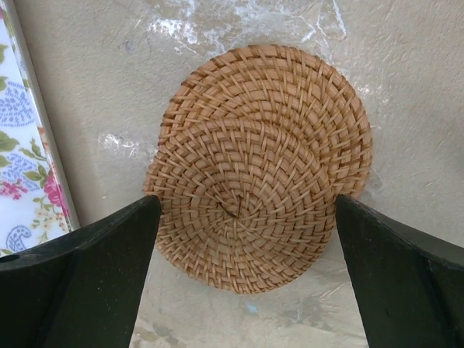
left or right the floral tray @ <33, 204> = left
